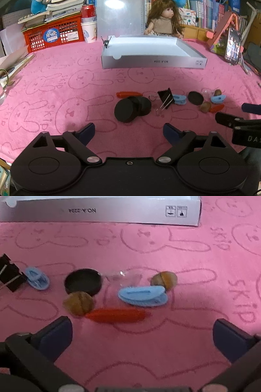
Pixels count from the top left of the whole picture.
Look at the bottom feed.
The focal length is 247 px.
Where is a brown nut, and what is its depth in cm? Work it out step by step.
Pixel: (163, 279)
Endpoints: (154, 275), (176, 285)
Apparent span = sqrt((176 - 154)^2 + (285 - 275)^2) = 24 px
True span ≈ 2.0 cm
Distance from the camera = focal length * true span / apparent span = 247 * 2.0 / 24 = 20.6 cm
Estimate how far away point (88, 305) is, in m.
0.182
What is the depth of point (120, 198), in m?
0.293
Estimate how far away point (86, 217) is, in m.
0.312
